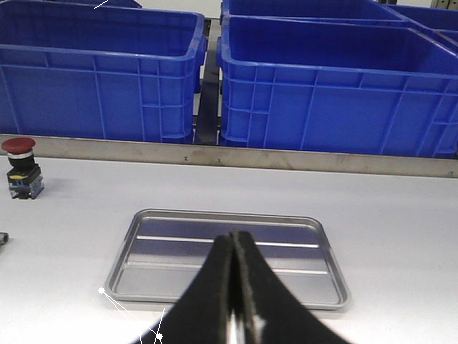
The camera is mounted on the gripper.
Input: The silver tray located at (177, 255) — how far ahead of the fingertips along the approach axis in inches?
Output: The forward offset of the silver tray located at (177, 255) from the gripper's fingertips along the gripper's axis is 9.2 inches.
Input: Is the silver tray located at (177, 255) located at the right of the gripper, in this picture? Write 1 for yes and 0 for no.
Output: 0
